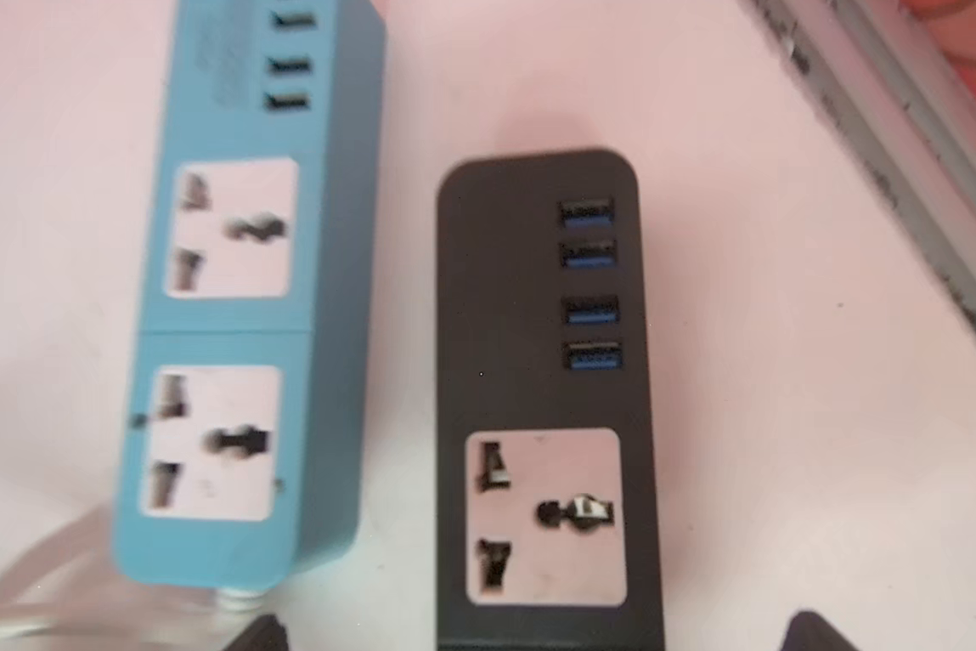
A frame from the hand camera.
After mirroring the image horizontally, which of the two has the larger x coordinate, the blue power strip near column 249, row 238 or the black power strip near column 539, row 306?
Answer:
the blue power strip
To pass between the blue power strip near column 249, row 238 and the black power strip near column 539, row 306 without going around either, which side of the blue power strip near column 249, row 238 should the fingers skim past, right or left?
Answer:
right
